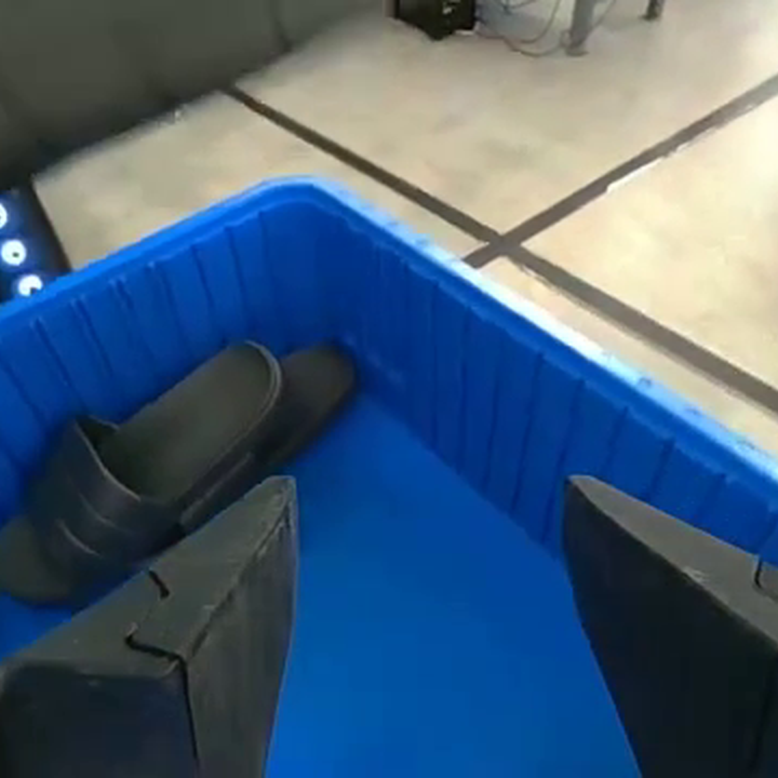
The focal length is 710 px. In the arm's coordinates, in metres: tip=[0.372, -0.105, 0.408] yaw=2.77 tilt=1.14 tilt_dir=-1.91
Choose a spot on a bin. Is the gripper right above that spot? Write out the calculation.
Bin: pixel (441, 673)
Where the gripper would land: below the image
Gap right in the image ≈ 0.002 m
Gap up in the image ≈ 0.140 m
Image right, in the arm's axes = (cos(yaw), sin(yaw)) = (cos(2.77), sin(2.77)) = (-0.932, 0.363)
Image up, in the arm's axes = (-sin(yaw), cos(yaw)) = (-0.363, -0.932)
Move = gap right · image right + gap up · image up = 0.002 · (-0.932, 0.363) + 0.140 · (-0.363, -0.932) = (-0.053, -0.130) m
New position = tip + move = (0.372, -0.105) + (-0.053, -0.130) = (0.319, -0.235) m
Length of the move = √((-0.053)² + (-0.130)²) = 0.140 m
Lined up (within 0.02 m)? 0.140 ≥ 0.02, so no
